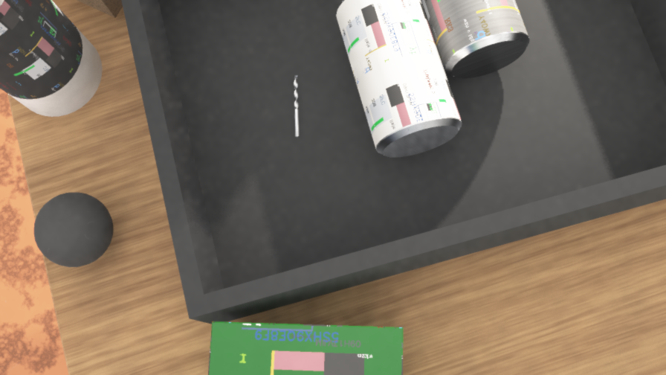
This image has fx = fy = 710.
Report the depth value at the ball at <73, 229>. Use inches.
About 20.2 inches.
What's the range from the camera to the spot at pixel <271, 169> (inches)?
About 22.3 inches.
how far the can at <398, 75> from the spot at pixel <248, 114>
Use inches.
About 5.4 inches.
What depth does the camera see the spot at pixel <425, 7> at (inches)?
About 21.7 inches.
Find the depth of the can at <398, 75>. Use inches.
About 20.0 inches.
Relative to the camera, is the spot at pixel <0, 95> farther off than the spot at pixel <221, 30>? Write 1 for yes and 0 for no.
1
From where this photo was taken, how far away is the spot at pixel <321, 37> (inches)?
About 23.3 inches.
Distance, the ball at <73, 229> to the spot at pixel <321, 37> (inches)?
About 9.8 inches.
